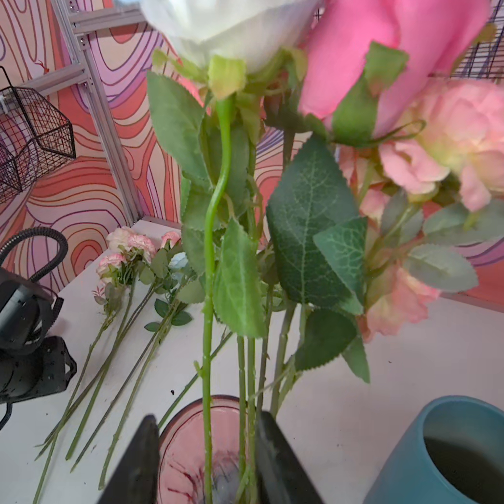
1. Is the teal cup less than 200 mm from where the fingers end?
Nope.
